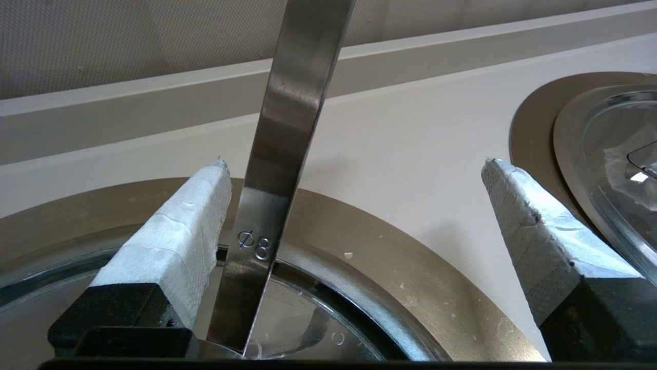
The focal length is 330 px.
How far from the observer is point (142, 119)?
7.29 inches

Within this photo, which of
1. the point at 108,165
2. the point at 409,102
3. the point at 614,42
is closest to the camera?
the point at 108,165

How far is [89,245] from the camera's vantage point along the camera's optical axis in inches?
5.46

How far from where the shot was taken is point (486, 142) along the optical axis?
8.24 inches

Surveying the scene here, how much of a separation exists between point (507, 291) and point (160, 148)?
0.191m

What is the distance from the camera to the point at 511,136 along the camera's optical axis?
21.2cm

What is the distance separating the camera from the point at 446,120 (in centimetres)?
22.1

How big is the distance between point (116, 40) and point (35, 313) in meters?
0.143

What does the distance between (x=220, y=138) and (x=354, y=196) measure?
0.286ft

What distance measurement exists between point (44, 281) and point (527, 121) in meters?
0.275

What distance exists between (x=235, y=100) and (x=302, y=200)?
3.24 inches

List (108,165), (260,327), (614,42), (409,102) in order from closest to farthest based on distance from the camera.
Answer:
1. (260,327)
2. (108,165)
3. (409,102)
4. (614,42)

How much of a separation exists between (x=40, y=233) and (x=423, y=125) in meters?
0.208

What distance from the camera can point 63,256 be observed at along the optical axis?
135 mm

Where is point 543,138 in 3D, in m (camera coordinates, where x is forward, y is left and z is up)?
(0.212, -0.137, 0.033)

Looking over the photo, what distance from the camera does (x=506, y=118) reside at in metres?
0.227

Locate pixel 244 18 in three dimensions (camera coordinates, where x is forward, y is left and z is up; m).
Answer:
(0.203, 0.052, 0.105)

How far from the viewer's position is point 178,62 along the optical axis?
0.679 feet

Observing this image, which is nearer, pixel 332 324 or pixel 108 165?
pixel 332 324

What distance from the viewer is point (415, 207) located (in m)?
0.172

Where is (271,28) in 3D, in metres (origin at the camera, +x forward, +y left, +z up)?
(0.214, 0.037, 0.104)

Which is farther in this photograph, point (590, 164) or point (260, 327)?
point (590, 164)

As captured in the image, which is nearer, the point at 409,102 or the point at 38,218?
the point at 38,218
